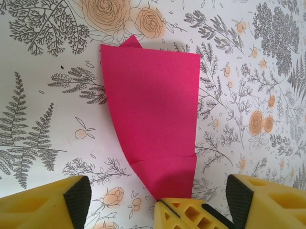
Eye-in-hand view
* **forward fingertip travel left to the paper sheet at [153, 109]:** 9 cm
